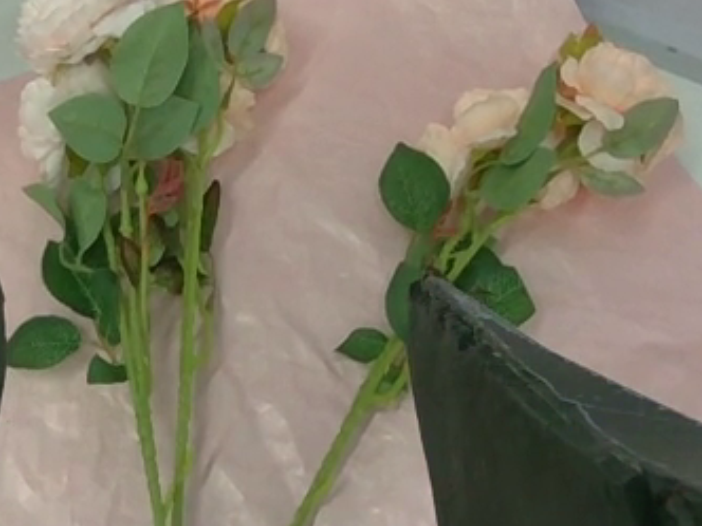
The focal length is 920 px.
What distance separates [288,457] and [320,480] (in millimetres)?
21

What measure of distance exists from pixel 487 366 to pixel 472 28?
1.488 feet

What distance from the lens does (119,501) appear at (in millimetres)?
401

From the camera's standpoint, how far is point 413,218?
466 mm

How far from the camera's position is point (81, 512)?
397 mm

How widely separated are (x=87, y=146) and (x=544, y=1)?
27.8 centimetres

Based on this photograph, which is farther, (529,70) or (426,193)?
(529,70)

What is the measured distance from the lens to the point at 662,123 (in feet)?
1.495

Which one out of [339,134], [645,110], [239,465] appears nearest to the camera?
[239,465]

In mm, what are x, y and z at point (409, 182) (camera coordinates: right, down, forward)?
(28, -41, 474)

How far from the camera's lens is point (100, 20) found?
413 millimetres

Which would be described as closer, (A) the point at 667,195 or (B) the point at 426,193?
(B) the point at 426,193

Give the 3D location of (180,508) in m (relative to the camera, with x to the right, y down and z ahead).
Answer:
(-0.073, 0.104, 0.392)

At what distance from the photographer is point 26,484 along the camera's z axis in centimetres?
39.9

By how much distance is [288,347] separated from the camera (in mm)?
444

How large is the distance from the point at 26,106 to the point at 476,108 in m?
0.223

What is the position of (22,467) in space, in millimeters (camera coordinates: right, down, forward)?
(-148, 93, 402)

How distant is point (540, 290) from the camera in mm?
472

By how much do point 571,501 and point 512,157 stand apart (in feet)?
1.228

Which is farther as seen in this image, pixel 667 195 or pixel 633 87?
pixel 667 195

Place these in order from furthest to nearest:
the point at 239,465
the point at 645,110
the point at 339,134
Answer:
the point at 339,134
the point at 645,110
the point at 239,465

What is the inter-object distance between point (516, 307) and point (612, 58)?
13.0 cm

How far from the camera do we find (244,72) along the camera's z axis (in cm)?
47.3
